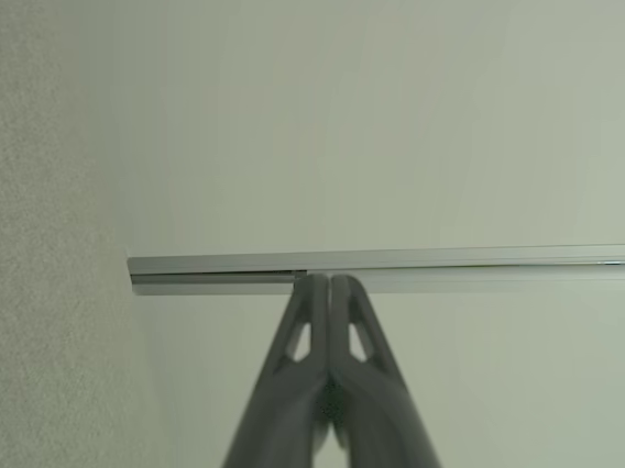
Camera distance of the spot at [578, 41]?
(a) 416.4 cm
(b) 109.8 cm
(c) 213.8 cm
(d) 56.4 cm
(d) 56.4 cm

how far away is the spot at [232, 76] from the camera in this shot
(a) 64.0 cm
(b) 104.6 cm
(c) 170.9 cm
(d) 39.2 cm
(a) 64.0 cm

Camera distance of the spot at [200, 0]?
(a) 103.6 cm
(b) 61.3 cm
(b) 61.3 cm

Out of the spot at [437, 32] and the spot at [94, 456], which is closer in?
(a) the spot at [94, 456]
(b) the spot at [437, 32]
(a) the spot at [94, 456]

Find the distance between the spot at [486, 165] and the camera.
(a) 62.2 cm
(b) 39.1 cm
(a) 62.2 cm

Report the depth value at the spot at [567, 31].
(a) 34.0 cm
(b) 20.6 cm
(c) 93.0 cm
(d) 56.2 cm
(d) 56.2 cm

